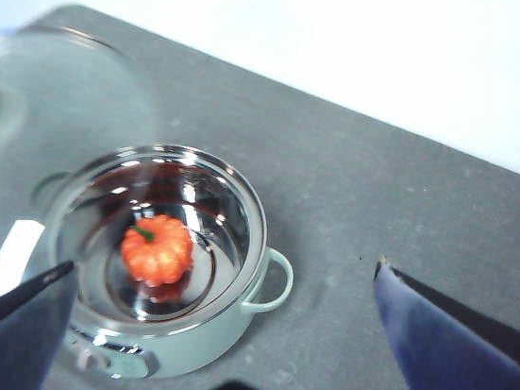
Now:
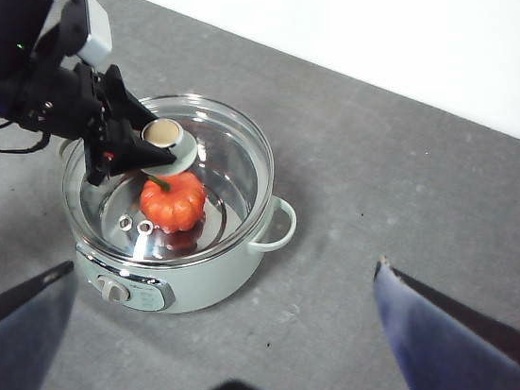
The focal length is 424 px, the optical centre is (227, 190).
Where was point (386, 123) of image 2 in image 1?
[381, 156]
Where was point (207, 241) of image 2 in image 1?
[195, 293]
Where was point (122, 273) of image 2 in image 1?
[99, 341]
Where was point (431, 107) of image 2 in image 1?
[427, 139]
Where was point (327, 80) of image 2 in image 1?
[319, 110]
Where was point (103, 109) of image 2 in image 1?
moved
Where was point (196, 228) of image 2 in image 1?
[184, 279]
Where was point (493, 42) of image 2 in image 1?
[492, 76]
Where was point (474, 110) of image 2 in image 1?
[471, 144]
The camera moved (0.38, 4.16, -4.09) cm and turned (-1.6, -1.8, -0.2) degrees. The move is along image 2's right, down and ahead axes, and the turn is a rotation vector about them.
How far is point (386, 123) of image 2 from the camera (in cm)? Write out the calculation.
Same point in image 1: (381, 156)
Lens distortion: small
Corrected for the turn = (381, 156) rotated by (1.6, 1.8, 0.2) degrees = (397, 144)
Parallax in y = 144 - 123 = 21 px
Pixels from centre = 144 - 190 = -46 px
Depth = (focal length · move down - pixels from centre · move ahead) / parallax = (424 · 4.16 - (-46) · (-4.09)) / 21 = (1763.84 - 188.14) / 21 = 1575.7 / 21 = 75.0 cm
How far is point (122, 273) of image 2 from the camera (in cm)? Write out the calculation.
Same point in image 1: (99, 341)
Lens distortion: small
Corrected for the turn = (99, 341) rotated by (1.6, 1.8, 0.2) degrees = (114, 326)
Parallax in y = 326 - 273 = 53 px
Pixels from centre = 326 - 190 = 136 px
Depth = (focal length · move down - pixels from centre · move ahead) / parallax = (424 · 4.16 - 136 · (-4.09)) / 53 = (1763.84 - (-556.24)) / 53 = 2320.08 / 53 = 43.8 cm
